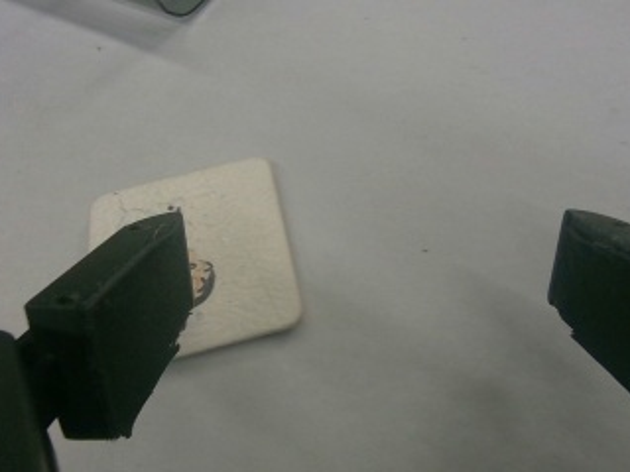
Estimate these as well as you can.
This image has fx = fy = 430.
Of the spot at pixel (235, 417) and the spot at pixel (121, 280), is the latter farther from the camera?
nope
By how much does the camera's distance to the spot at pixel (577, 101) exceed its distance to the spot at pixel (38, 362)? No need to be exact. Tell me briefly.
Close to 3 in.
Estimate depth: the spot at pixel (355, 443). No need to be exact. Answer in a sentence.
I'd estimate 4 in.
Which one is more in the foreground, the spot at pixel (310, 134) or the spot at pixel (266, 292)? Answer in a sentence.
I'd say the spot at pixel (266, 292).
